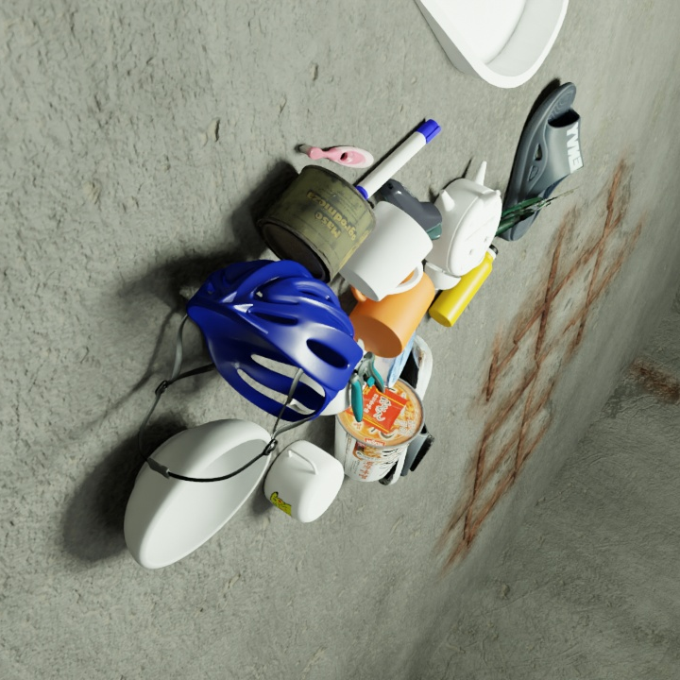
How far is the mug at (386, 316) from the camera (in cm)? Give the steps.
Edge pixels: (351, 290), (435, 290)
Real size ≈ 10.3 cm
Size in pixels = 435 − 351 = 84 px
Focal length ≈ 870 px
Depth = focal length × real size / size in pixels = 870 × 10.3 / 84 = 106.7 cm
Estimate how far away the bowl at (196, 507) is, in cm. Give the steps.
Edge pixels: (256, 423), (129, 552)
Real size ≈ 18.2 cm
Size in pixels = √((256 − 129)² + (552 − 423)²) = 181 px
Depth = focal length × real size / size in pixels = 870 × 18.2 / 181 = 87.5 cm
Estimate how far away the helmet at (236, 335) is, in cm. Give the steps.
Edge pixels: (159, 386), (348, 386)
Real size ≈ 17.5 cm
Size in pixels = 348 − 159 = 189 px
Depth = focal length × real size / size in pixels = 870 × 17.5 / 189 = 80.6 cm
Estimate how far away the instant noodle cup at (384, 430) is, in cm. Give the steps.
Edge pixels: (373, 386), (373, 481)
Real size ≈ 13.3 cm
Size in pixels = 481 − 386 = 95 px
Depth = focal length × real size / size in pixels = 870 × 13.3 / 95 = 121.8 cm
